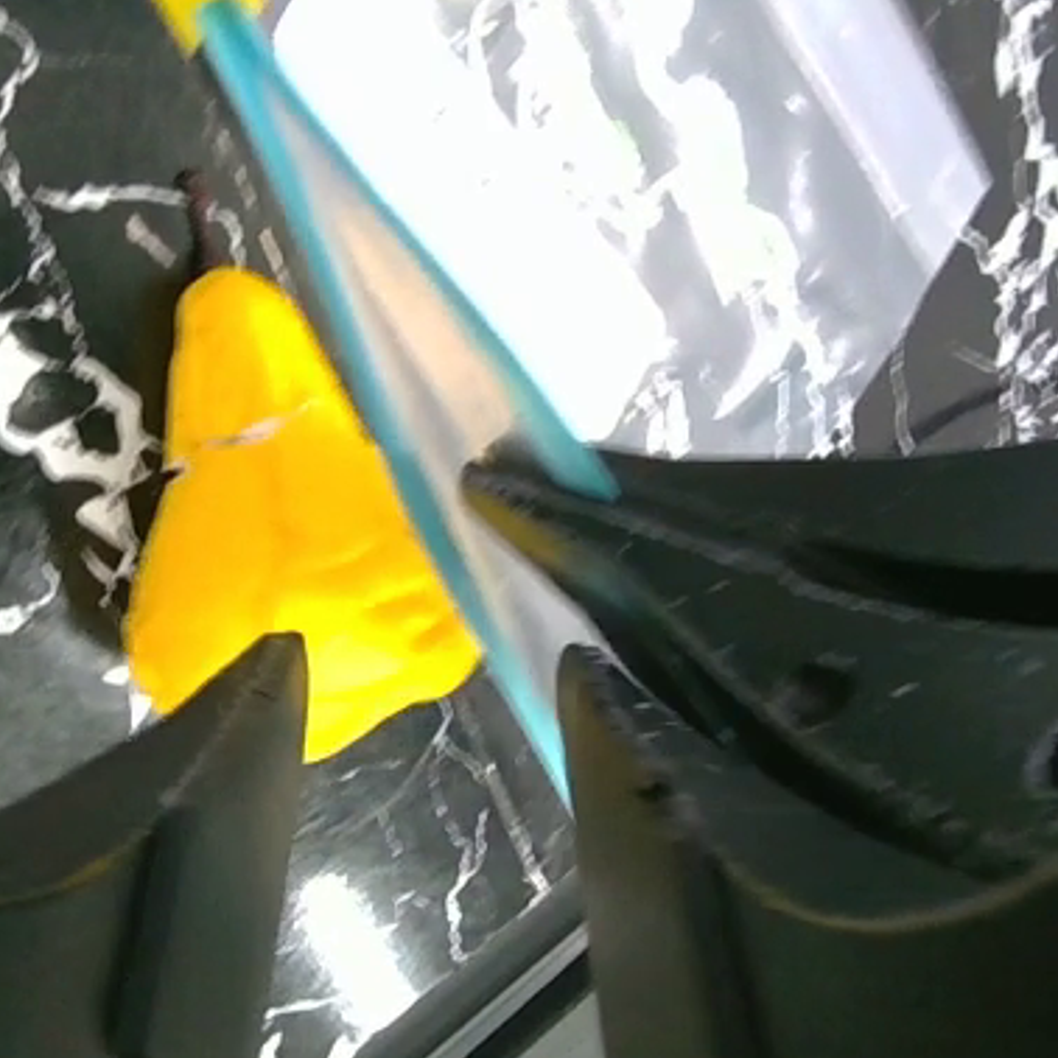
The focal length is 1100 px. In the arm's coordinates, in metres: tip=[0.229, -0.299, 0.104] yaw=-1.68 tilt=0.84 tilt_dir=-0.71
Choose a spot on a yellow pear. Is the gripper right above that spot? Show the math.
Yellow pear: pixel (281, 519)
Going straight down, the gripper lands at: (317, 608)
Gap right in the picture ≈ -0.003 m
Gap up in the picture ≈ 0.014 m
Picture right, in the arm's axes = (cos(yaw), sin(yaw)) = (cos(-1.68), sin(-1.68)) = (-0.109, -0.994)
Picture up, in the arm's axes = (-sin(yaw), cos(yaw)) = (0.994, -0.109)
Move = gap right × picture right + gap up × picture up = -0.003 × (-0.109, -0.994) + 0.014 × (0.994, -0.109) = (0.014, 0.001) m
Target = tip + move = (0.229, -0.299) + (0.014, 0.001) = (0.243, -0.298) m
Length of the move = √(0.014² + 0.001²) = 0.014 m
Lined up (within 0.02 m)? 0.014 < 0.02, so yes
